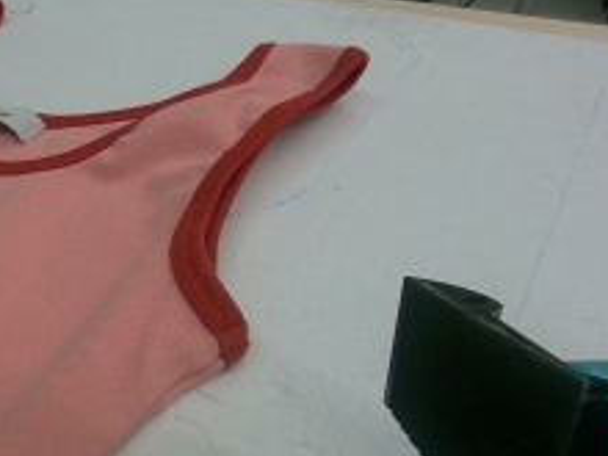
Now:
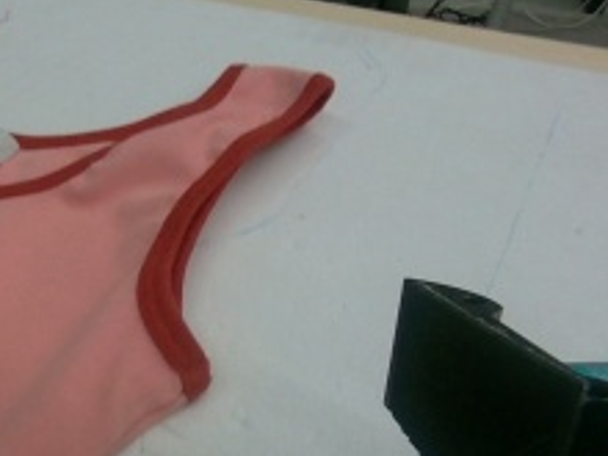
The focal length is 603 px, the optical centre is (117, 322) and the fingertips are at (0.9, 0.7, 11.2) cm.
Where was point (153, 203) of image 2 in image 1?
[183, 173]
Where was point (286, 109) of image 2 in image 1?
[318, 82]
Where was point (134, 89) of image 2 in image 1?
[160, 71]
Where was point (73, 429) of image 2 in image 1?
[105, 392]
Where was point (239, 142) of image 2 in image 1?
[270, 112]
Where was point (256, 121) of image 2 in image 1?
[288, 93]
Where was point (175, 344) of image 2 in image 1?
[212, 305]
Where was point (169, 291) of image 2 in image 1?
[204, 254]
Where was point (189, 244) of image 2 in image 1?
[222, 211]
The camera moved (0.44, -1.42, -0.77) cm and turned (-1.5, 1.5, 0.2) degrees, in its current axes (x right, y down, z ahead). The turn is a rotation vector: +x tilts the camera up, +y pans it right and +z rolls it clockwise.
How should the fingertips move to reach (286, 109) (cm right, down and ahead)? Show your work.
In image 1: (318, 82)
Lens distortion: small
With the camera's turn undone = (318, 82) rotated by (1.5, -1.5, -0.2) degrees = (302, 65)
Shift in y = 65 - 109 = -44 px
Pixels from centre = 65 - 322 = -257 px
Depth = (focal length × move down - pixels from centre × move ahead) / shift = (603 × (-1.42) - (-257) × (-0.77)) / (-44) = (-856.26 - 197.89) / (-44) = -1054.15 / (-44) = 24.0 cm
Right of the camera = (x - centre x) × depth / focal length = (286 - 117) × 24.0 / 603 = 6.7 cm
Down from the camera = (y - centre y) × depth / focal length = (109 - 322) × 24.0 / 603 = -8.5 cm
Offset = (right, down, depth) - fingertips = (6.7, -8.5, 24.0) - (0.9, 0.7, 11.2) = (5.8, -9.2, 12.8) cm
If I closed now, would that point be between the fingertips? no
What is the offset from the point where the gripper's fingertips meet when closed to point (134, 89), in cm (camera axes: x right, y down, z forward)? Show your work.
In image 1: (160, 71)
Lens distortion: small
With the camera's turn undone = (160, 71) rotated by (1.5, -1.5, -0.2) degrees = (144, 53)
Shift in y = 53 - 89 = -36 px
Pixels from centre = 53 - 322 = -269 px
Depth = (focal length × move down - pixels from centre × move ahead) / shift = (603 × (-1.42) - (-269) × (-0.77)) / (-36) = (-856.26 - 207.13) / (-36) = -1063.39 / (-36) = 29.5 cm
Right of the camera = (x - centre x) × depth / focal length = (134 - 117) × 29.5 / 603 = 0.8 cm
Down from the camera = (y - centre y) × depth / focal length = (89 - 322) × 29.5 / 603 = -11.4 cm
Offset = (right, down, depth) - fingertips = (0.8, -11.4, 29.5) - (0.9, 0.7, 11.2) = (-0.1, -12.1, 18.3) cm
If I closed now, would that point be between the fingertips? no
